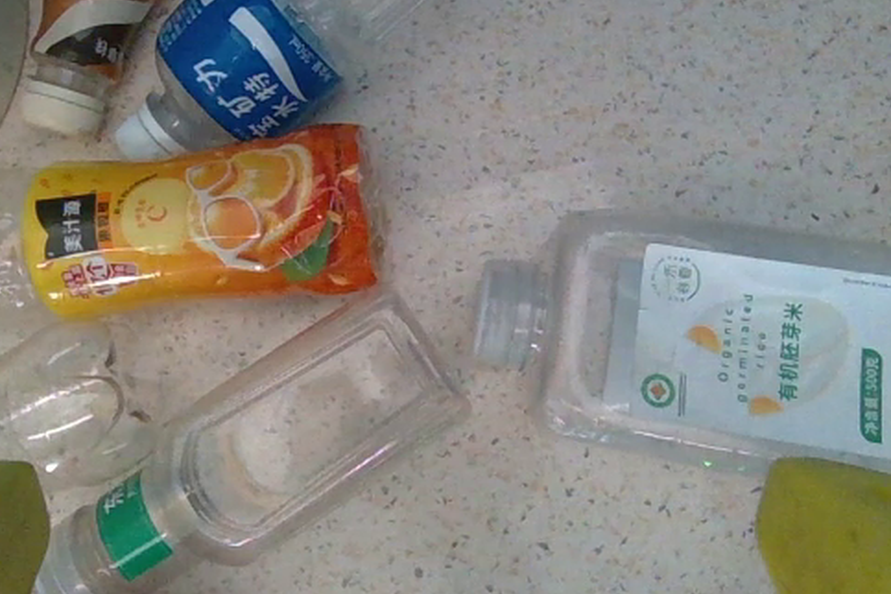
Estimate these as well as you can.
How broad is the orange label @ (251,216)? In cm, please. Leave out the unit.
5.0
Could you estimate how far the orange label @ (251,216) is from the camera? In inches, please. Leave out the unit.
9.9
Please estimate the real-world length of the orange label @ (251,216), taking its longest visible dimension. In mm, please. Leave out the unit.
121
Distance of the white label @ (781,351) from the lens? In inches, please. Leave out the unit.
9.5
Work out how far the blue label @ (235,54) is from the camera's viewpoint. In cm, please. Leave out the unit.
26.6
